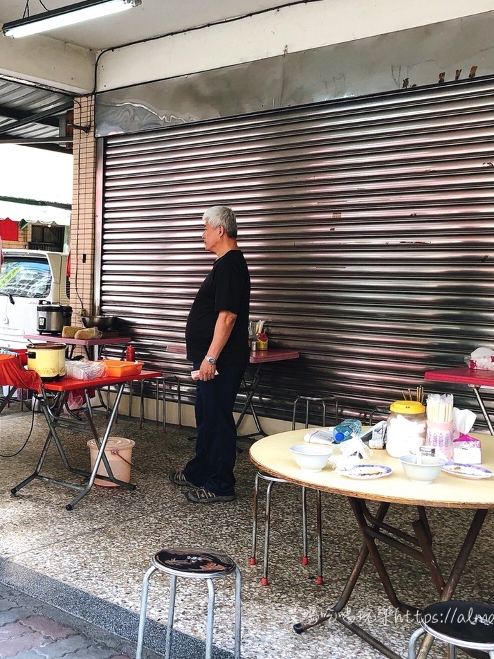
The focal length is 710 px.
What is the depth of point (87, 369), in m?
5.16
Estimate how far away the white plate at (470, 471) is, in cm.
278.9
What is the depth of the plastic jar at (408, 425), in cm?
297.5
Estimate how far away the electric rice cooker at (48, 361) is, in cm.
492.2
